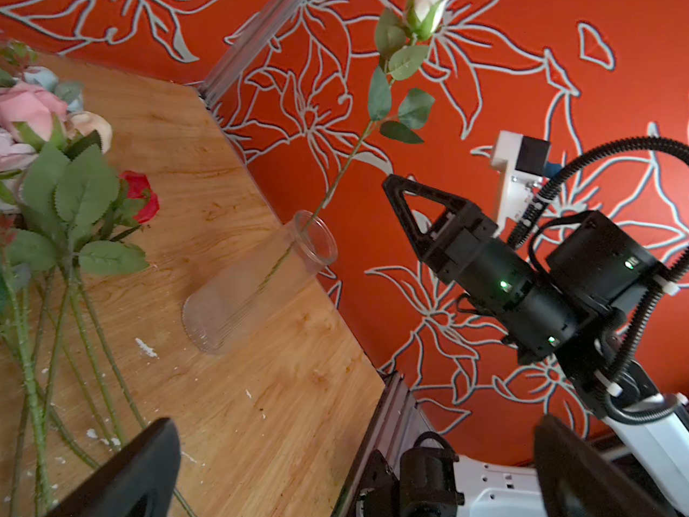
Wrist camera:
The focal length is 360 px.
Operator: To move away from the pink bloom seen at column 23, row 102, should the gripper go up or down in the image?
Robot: down
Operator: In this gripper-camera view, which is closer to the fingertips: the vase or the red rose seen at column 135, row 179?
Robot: vase
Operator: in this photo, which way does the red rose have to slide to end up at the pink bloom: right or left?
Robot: left
